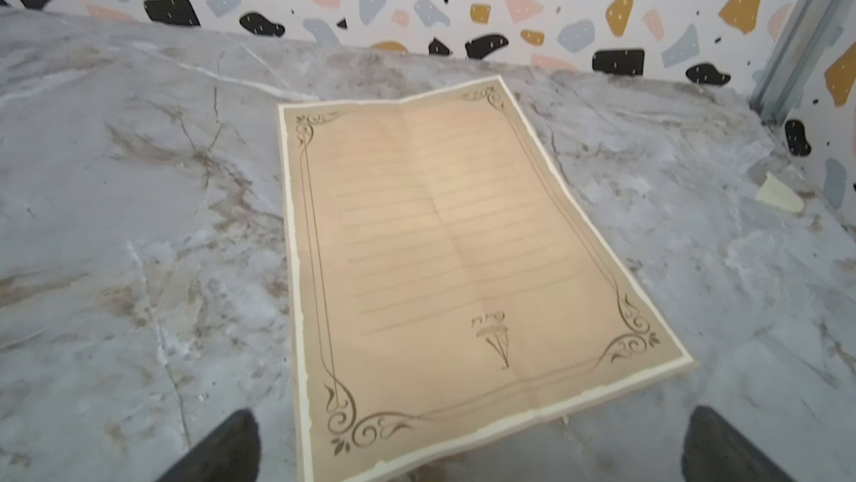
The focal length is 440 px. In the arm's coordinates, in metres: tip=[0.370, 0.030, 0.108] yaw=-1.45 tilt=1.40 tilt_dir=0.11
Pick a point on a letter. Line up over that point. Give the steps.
Letter: pixel (452, 268)
Where the gripper would land: below the image
Offset right in the image ≈ -0.003 m
Offset up in the image ≈ 0.129 m
Image right, in the arm's axes = (cos(yaw), sin(yaw)) = (cos(-1.45), sin(-1.45)) = (0.121, -0.993)
Image up, in the arm's axes = (-sin(yaw), cos(yaw)) = (0.993, 0.121)
Move = offset right · image right + offset up · image up = -0.003 · (0.121, -0.993) + 0.129 · (0.993, 0.121) = (0.128, 0.019) m
Goal = tip + move = (0.370, 0.030) + (0.128, 0.019) = (0.498, 0.049) m
Length of the move = √(0.128² + 0.019²) = 0.129 m
Lined up already (within 0.02 m)? 0.129 ≥ 0.02, so no
